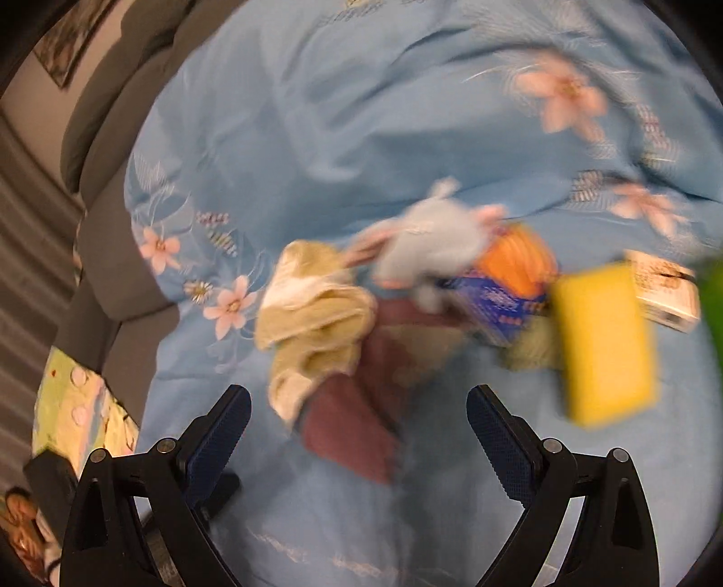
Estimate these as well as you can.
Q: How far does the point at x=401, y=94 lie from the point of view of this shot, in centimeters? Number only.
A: 20.0
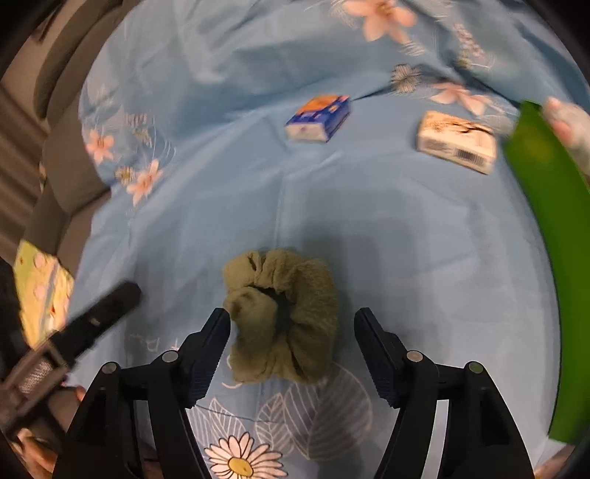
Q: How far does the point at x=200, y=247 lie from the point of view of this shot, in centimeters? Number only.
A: 22.4
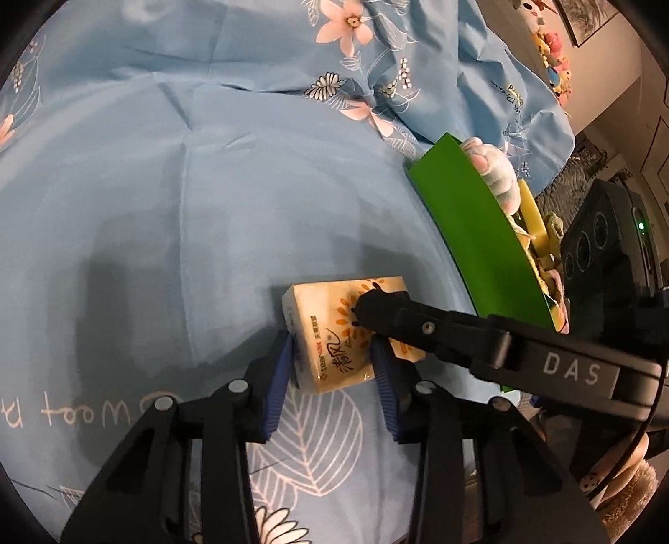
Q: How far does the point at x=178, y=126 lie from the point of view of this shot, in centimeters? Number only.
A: 16.6
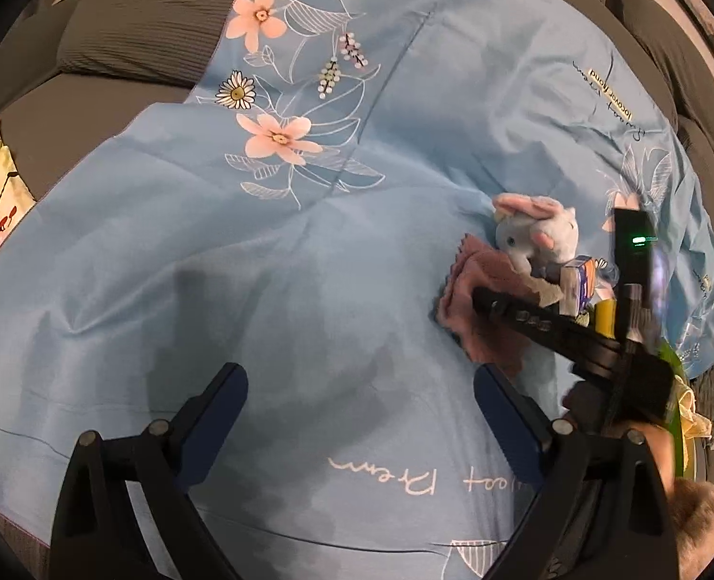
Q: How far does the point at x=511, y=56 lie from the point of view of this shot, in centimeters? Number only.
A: 23.3
